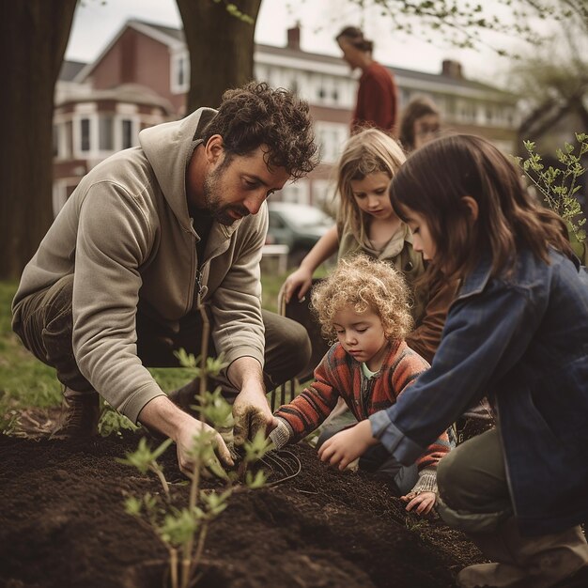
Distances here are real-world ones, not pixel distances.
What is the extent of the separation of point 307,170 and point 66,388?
1.63 meters

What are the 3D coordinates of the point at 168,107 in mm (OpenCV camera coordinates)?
(-6182, -9192, 40812)

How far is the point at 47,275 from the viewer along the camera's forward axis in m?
3.79

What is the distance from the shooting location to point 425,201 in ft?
7.65

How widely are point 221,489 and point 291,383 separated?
6.05ft

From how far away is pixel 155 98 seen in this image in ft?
132

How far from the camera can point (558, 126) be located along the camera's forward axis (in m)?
33.8

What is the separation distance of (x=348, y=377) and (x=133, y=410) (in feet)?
3.16

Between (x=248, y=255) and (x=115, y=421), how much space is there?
111 cm

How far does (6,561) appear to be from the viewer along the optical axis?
2.20 meters

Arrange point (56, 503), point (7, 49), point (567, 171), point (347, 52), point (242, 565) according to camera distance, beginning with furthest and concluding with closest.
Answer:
point (7, 49) > point (347, 52) > point (567, 171) > point (56, 503) > point (242, 565)

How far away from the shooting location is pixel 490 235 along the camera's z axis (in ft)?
7.53

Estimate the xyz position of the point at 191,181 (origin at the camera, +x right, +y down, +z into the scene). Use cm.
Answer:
(-42, -46, 340)

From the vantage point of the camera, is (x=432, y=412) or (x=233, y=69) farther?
(x=233, y=69)

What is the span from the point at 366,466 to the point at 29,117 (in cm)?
811

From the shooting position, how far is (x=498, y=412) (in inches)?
93.6

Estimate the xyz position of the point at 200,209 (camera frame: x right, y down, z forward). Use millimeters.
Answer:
(-397, -357, 3514)

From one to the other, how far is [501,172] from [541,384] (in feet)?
1.99

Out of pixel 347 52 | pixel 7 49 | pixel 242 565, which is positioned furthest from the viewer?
pixel 7 49

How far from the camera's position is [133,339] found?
9.98 ft

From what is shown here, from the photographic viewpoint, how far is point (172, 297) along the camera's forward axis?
3574 mm

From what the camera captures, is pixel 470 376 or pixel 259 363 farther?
pixel 259 363
